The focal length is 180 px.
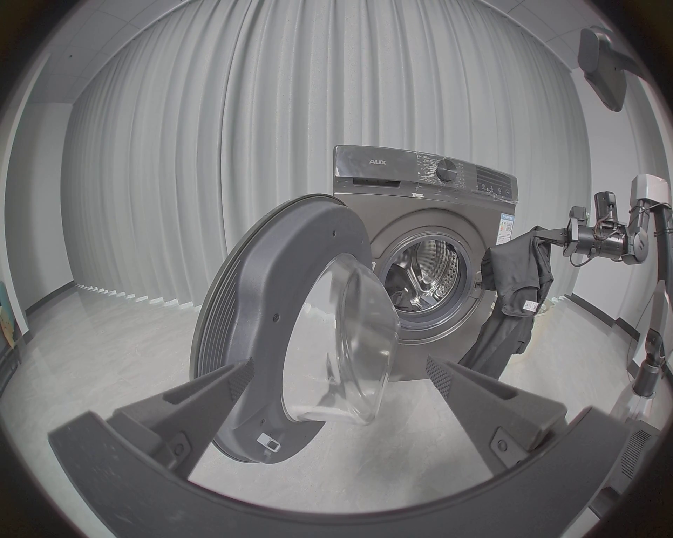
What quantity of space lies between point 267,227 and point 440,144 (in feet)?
3.68

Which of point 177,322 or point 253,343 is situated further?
point 177,322

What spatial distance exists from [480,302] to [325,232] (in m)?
0.63

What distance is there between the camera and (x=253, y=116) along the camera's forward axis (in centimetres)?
74.3

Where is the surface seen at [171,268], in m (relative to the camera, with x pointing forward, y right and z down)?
(1.045, -1.191, 0.001)

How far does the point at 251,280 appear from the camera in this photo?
0.14 metres

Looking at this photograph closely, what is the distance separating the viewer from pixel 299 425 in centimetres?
21.7

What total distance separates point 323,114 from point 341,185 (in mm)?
688

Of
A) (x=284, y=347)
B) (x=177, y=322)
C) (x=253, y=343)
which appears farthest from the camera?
(x=177, y=322)

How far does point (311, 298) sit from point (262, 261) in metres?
0.08

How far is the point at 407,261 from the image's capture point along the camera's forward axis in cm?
79.8

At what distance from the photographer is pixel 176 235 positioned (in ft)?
3.15

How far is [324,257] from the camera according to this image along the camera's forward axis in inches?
8.60

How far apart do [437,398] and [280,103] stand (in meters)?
1.56

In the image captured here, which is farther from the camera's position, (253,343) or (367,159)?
(367,159)

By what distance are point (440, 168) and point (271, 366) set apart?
53.3 centimetres

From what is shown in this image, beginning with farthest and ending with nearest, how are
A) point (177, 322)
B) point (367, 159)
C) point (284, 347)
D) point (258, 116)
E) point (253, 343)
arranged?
point (177, 322) > point (258, 116) > point (367, 159) > point (284, 347) > point (253, 343)

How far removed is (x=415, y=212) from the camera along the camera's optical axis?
45.3cm

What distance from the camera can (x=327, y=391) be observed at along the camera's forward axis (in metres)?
0.18

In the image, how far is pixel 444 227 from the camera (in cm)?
46.6

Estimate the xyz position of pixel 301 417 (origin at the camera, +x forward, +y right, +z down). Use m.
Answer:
(0.195, -0.045, 0.195)

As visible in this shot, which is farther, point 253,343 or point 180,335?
point 180,335

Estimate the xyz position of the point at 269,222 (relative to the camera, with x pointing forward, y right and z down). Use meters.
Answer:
(0.161, -0.062, -0.043)
